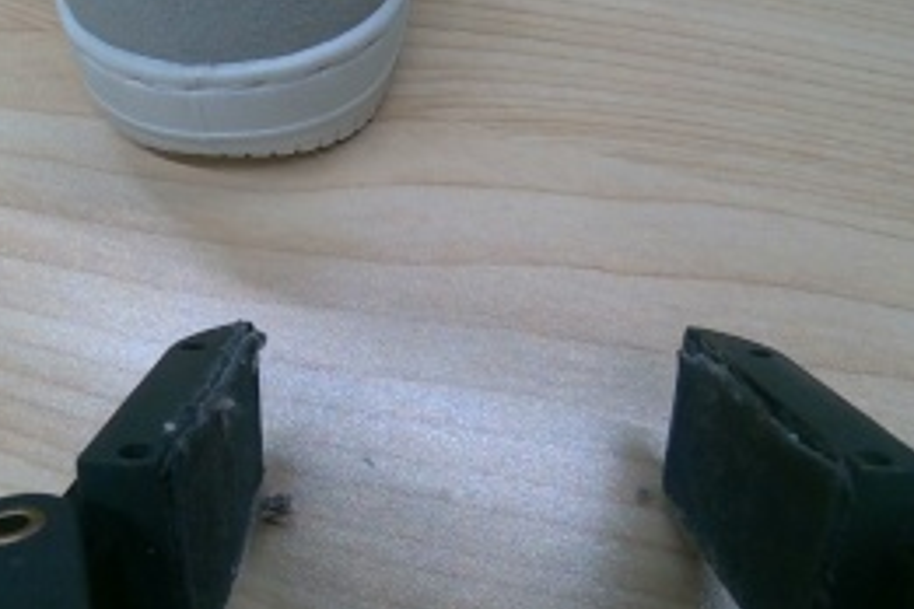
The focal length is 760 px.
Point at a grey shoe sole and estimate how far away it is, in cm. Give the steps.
Position in the image: (285, 103)
Edges: (89, 85), (401, 45)
Span in the image = √((401 - 89)² + (85 - 45)²) = 315 px
Real span ≈ 5.2 cm
Distance from the camera = focal length · real span / span in the image = 760 · 5.2 / 315 = 12.5 cm
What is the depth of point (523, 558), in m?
0.101
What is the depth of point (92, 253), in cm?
12.5
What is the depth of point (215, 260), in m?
0.124
